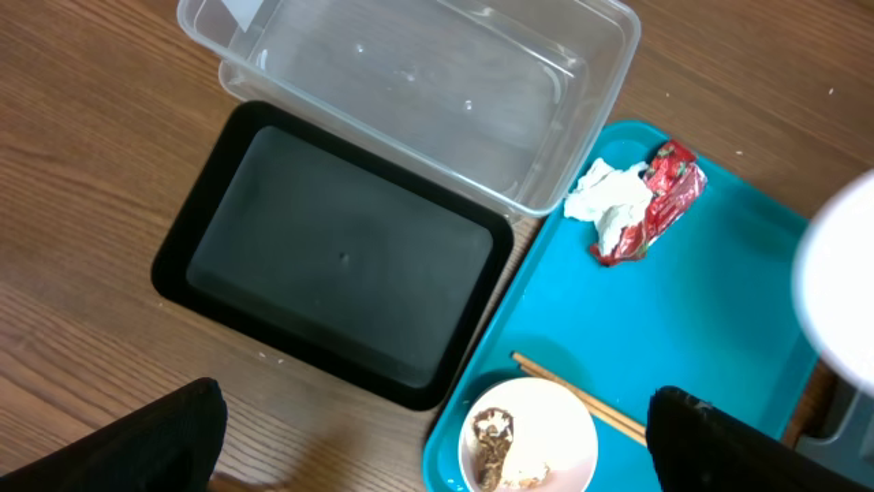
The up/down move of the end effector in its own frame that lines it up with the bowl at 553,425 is 24.8 centimeters down.
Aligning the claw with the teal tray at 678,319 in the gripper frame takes 23.9 centimeters right and 18.5 centimeters down.
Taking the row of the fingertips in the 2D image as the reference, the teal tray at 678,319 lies above it.
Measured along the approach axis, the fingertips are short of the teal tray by 29.3 centimeters.
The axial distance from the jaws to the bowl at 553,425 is 21.8 centimeters.
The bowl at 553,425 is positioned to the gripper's right.
